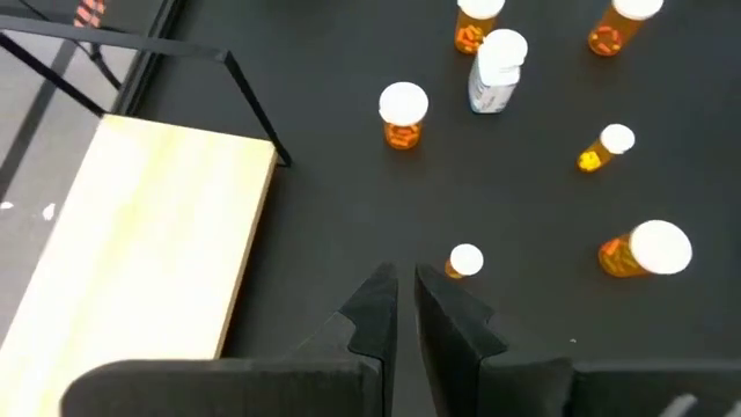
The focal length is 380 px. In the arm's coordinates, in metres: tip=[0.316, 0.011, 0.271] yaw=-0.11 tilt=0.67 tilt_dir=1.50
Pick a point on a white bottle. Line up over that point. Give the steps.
White bottle: pixel (503, 50)
Spot straight below the gripper: (394, 318)
Offset right in the picture ~ 0.107 m
Offset up in the picture ~ 0.239 m
Picture right, in the arm's axes = (cos(yaw), sin(yaw)) = (cos(-0.11), sin(-0.11)) = (0.994, -0.110)
Picture up, in the arm's axes = (-sin(yaw), cos(yaw)) = (0.110, 0.994)
Move = offset right * picture right + offset up * picture up = 0.107 * (0.994, -0.110) + 0.239 * (0.110, 0.994) = (0.133, 0.226) m
Target = tip + move = (0.316, 0.011) + (0.133, 0.226) = (0.449, 0.237) m
Distance to move = sqrt(0.133**2 + 0.226**2) = 0.262 m
Already lined up (within 0.02 m)? 0.262 >= 0.02, so no
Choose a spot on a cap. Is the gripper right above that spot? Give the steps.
Cap: pixel (660, 241)
Spot straight below the gripper: (394, 318)
Offset right in the picture ~ 0.228 m
Offset up in the picture ~ 0.057 m
Picture right, in the arm's axes = (cos(yaw), sin(yaw)) = (cos(-0.11), sin(-0.11)) = (0.994, -0.110)
Picture up, in the arm's axes = (-sin(yaw), cos(yaw)) = (0.110, 0.994)
Move = offset right * picture right + offset up * picture up = 0.228 * (0.994, -0.110) + 0.057 * (0.110, 0.994) = (0.233, 0.032) m
Target = tip + move = (0.316, 0.011) + (0.233, 0.032) = (0.549, 0.043) m
Distance to move = sqrt(0.233**2 + 0.032**2) = 0.235 m
Lined up (within 0.02 m)? 0.235 >= 0.02, so no
